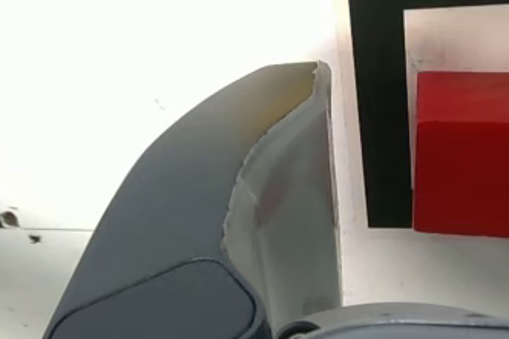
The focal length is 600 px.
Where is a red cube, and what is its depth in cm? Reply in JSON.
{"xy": [486, 123], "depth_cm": 17.0}
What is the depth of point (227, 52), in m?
0.217
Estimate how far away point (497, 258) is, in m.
0.237
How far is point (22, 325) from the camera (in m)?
0.303
